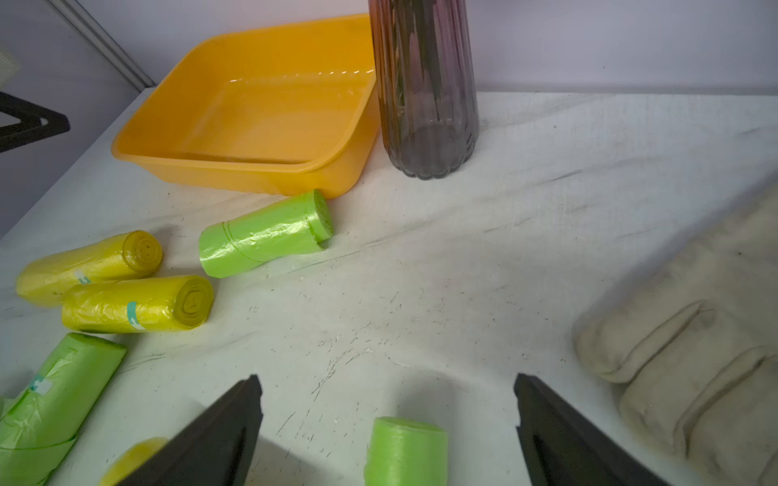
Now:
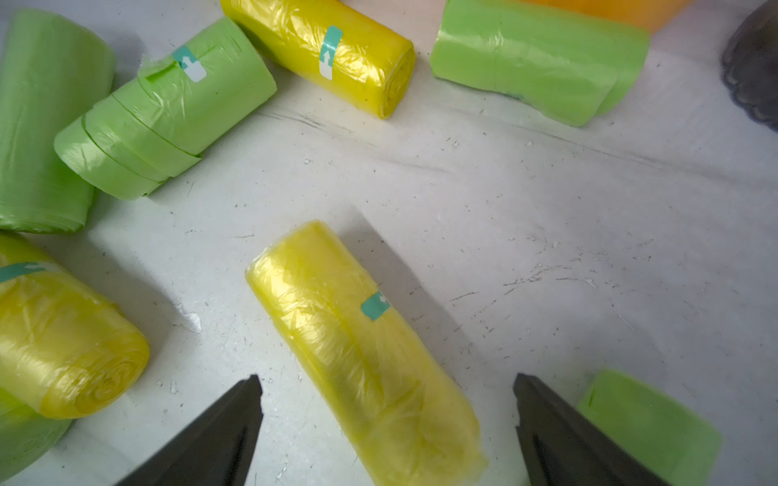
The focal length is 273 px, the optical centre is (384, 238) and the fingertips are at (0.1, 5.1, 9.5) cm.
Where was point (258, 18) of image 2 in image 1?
[87, 322]
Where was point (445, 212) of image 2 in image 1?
[258, 364]
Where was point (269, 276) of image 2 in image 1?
out of view
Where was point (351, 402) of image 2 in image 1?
out of view
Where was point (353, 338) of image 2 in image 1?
out of view
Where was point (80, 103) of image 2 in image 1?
out of view
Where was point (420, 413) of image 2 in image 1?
out of view
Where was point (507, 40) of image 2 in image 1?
[238, 242]
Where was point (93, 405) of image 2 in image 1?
out of view
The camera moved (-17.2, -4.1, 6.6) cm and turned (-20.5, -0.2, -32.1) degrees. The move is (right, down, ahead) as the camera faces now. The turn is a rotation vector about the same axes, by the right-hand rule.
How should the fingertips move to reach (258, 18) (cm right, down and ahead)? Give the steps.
In image 1: (87, 322)
Lens distortion: small
Corrected for the turn = (87, 322) rotated by (20.5, 0.2, 32.1) degrees = (98, 48)
Parallax in x = 98 - 258 = -160 px
Pixels from centre = 98 - 384 = -286 px
Depth = (focal length × move right - pixels from centre × move ahead) / parallax = (273 × (-17.2) - (-286) × 6.6) / (-160) = (-4695.6 - (-1887.6)) / (-160) = -2808 / (-160) = 17.6 cm
Right of the camera ≈ -8.1 cm
Down from the camera ≈ -13.2 cm
Offset = (right, down, depth) - fingertips = (-8.1, -13.2, 17.6) - (0.1, 5.1, 9.5) = (-8.2, -18.3, 8.1) cm
Is that point where the fingertips would close? no
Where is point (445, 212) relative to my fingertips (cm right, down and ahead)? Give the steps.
In image 1: (258, 364)
Lens distortion: small
Corrected for the turn = (258, 364) rotated by (20.5, 0.2, 32.1) degrees = (246, 184)
Parallax in x = 246 - 445 = -199 px
Pixels from centre = 246 - 384 = -138 px
Depth = (focal length × move right - pixels from centre × move ahead) / parallax = (273 × (-17.2) - (-138) × 6.6) / (-199) = (-4695.6 - (-910.8)) / (-199) = -3784.8 / (-199) = 19.0 cm
Right of the camera = (x - centre x) × depth / focal length = (445 - 384) × 19.0 / 273 = 4.2 cm
Down from the camera = (y - centre y) × depth / focal length = (212 - 238) × 19.0 / 273 = -1.8 cm
Offset = (right, down, depth) - fingertips = (4.2, -1.8, 19.0) - (0.1, 5.1, 9.5) = (4.1, -6.9, 9.5) cm
Is that point where the fingertips would close? no
